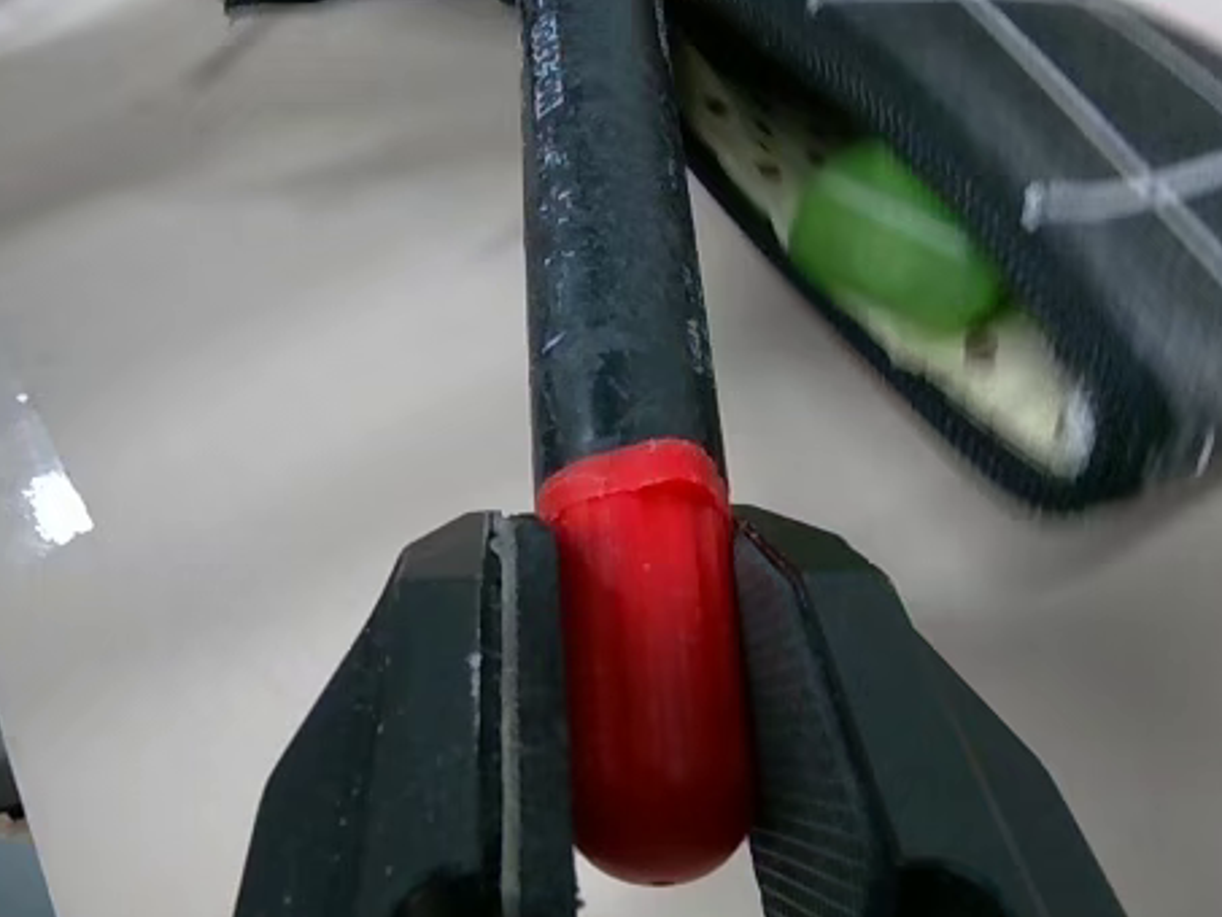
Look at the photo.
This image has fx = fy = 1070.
required jaw opening for the green highlighter: 17 mm
